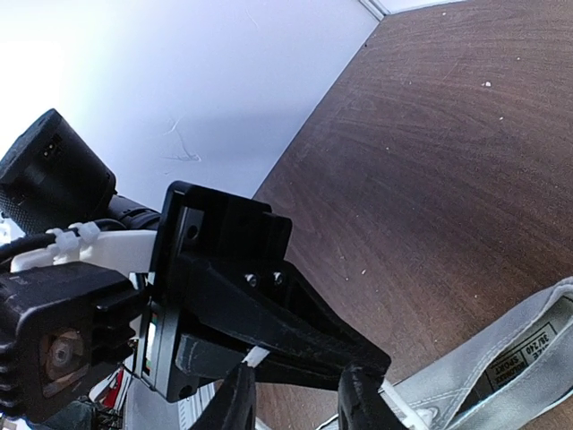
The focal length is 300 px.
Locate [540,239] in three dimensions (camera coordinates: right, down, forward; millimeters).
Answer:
(172, 18, 160)

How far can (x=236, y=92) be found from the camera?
0.580 meters

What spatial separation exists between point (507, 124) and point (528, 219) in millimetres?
97

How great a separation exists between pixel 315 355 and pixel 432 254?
174 mm

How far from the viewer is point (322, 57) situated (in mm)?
600

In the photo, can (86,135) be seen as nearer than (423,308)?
No

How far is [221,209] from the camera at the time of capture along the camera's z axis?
5.28 inches

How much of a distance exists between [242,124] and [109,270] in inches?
22.16

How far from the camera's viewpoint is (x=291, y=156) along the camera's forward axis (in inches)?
22.04

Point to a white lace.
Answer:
(255, 357)

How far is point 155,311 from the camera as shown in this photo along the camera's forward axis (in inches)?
4.65

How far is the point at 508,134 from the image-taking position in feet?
0.699

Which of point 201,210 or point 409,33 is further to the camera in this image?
point 409,33

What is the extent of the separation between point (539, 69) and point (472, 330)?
9.77 inches

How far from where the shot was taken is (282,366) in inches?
3.95

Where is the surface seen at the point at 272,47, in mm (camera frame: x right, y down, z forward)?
(-38, -340, 564)

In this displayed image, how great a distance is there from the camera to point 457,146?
25.9 centimetres
